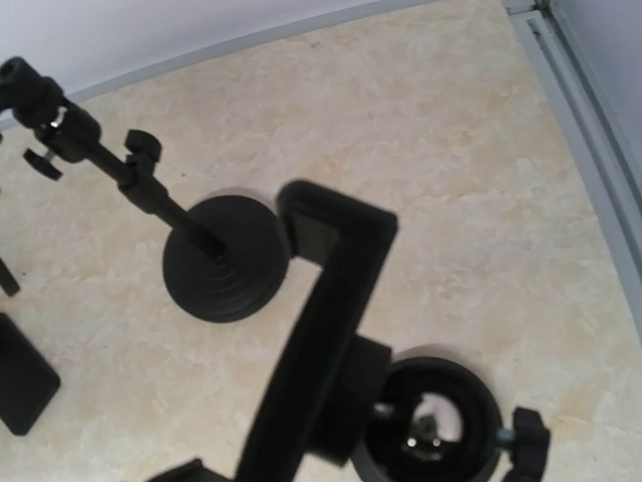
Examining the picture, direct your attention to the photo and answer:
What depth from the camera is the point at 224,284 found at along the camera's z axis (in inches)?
16.32

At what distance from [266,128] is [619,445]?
0.402 meters

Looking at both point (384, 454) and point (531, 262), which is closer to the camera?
point (384, 454)

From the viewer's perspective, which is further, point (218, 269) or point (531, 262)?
point (218, 269)

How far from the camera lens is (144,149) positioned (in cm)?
31.2

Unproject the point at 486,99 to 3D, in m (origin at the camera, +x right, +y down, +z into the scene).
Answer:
(0.155, -0.129, 0.446)

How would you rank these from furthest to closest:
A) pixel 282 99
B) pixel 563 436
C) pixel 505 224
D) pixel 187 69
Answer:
pixel 187 69 → pixel 282 99 → pixel 505 224 → pixel 563 436

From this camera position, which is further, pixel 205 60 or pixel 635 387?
pixel 205 60

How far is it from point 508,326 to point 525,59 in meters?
0.257

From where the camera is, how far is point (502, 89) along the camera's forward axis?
0.446 meters

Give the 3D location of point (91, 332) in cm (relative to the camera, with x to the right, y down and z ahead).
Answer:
(-20.4, 8.3, 44.0)

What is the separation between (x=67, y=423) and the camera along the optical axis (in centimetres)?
41.4

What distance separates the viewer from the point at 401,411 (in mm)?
353

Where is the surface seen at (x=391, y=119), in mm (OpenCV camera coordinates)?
(69, -110, 457)

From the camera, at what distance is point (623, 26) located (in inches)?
15.94

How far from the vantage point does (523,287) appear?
38.2 centimetres

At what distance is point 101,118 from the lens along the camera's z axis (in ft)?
1.728

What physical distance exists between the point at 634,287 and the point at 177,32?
20.35 inches

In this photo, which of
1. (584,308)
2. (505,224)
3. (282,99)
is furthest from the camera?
(282,99)

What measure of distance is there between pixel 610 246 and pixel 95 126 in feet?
1.285

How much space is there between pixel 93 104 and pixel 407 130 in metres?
0.346

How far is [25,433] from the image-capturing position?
1.362 feet

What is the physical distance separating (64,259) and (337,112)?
0.987 ft
